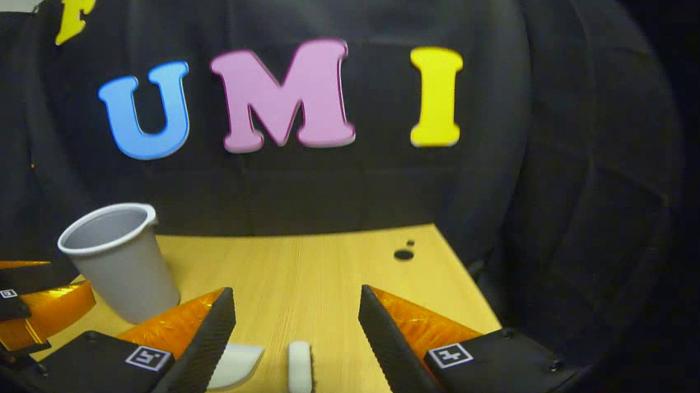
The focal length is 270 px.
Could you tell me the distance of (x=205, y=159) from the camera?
45.9 centimetres

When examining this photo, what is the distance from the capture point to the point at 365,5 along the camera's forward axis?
351mm

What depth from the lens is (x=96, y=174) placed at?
1.375 ft

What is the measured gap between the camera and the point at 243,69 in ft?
1.239

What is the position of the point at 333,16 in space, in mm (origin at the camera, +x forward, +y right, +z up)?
(355, -7, 352)

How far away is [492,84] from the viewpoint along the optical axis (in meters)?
0.463

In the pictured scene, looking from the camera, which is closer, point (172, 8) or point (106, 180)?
point (172, 8)

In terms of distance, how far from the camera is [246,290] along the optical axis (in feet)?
1.322

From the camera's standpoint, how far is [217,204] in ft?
1.695

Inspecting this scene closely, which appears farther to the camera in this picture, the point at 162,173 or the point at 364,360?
the point at 162,173

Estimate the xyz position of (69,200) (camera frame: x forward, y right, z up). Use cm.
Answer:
(39.0, -72.3, -3.0)

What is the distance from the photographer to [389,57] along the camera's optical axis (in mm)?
414

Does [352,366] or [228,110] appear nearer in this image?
[352,366]

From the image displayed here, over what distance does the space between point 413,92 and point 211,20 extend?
40.8cm

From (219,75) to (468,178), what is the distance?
0.584 m

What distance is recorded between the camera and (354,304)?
385 mm

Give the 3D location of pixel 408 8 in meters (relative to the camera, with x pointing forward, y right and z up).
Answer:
(0.362, 0.136, 0.385)

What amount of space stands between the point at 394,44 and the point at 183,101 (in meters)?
0.415

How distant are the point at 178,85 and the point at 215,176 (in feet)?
0.739

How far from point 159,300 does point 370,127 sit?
1.632 feet

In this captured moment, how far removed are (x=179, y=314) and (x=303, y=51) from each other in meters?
0.451
